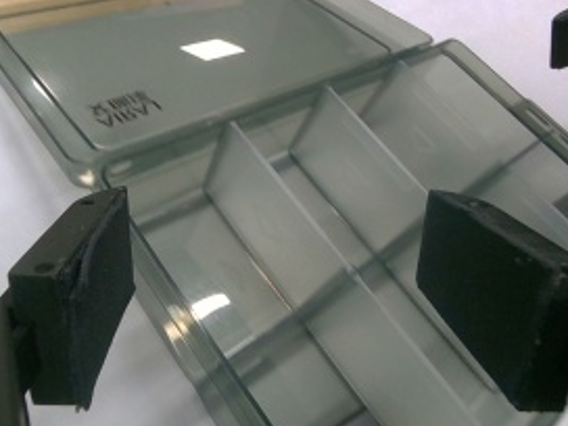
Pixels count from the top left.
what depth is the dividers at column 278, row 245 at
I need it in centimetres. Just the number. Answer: 15.9
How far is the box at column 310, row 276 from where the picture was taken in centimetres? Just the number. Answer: 15.2
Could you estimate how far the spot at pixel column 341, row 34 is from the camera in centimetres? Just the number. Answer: 27.7
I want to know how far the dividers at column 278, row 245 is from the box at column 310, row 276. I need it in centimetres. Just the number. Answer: 1.6
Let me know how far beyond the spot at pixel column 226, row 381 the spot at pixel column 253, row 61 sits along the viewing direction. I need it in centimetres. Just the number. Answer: 12.9
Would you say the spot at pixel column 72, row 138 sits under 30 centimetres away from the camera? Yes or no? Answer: yes
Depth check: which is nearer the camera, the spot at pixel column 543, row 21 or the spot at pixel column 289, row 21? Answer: spot at pixel column 289, row 21
